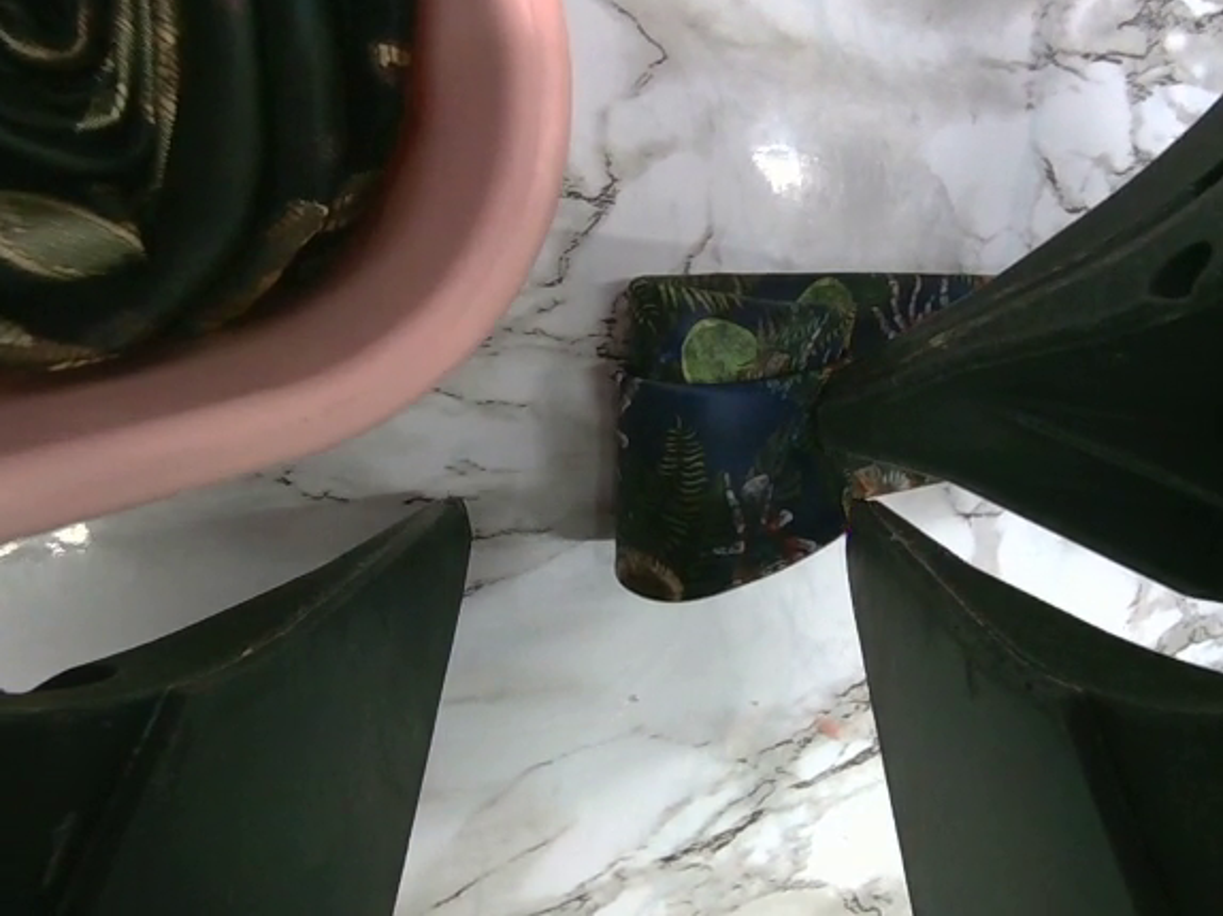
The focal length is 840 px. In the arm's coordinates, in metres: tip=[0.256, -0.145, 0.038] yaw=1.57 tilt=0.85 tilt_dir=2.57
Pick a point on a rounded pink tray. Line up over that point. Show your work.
Rounded pink tray: at (258, 395)
Where the gripper would land: (641, 514)
Error right in the picture ≈ -0.065 m
Error up in the picture ≈ 0.037 m
Picture right, in the arm's axes = (cos(yaw), sin(yaw)) = (cos(1.57), sin(1.57)) = (0.001, 1.000)
Picture up, in the arm's axes = (-sin(yaw), cos(yaw)) = (-1.000, 0.001)
Move = error right · picture right + error up · picture up = -0.065 · (0.001, 1.000) + 0.037 · (-1.000, 0.001) = (-0.037, -0.065) m
New position = tip + move = (0.256, -0.145) + (-0.037, -0.065) = (0.219, -0.210) m
Distance to move = √((-0.037)² + (-0.065)²) = 0.075 m
Already lined up (within 0.02 m)? 0.075 ≥ 0.02, so no
